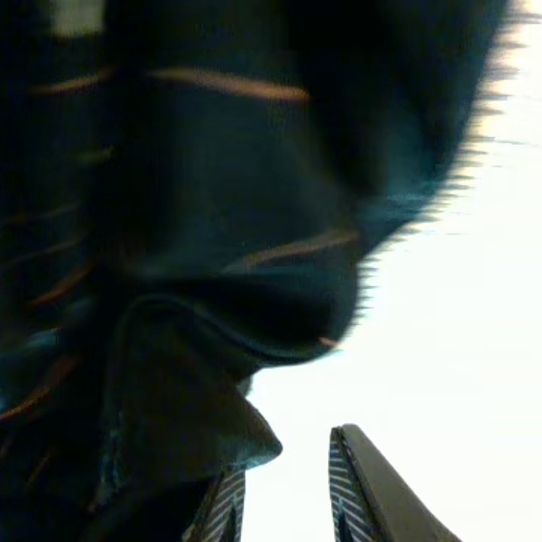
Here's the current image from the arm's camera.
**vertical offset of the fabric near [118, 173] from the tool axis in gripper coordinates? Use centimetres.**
4.9 cm up

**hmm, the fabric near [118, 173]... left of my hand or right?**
left

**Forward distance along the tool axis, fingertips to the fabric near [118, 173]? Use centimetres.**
about 2.1 cm

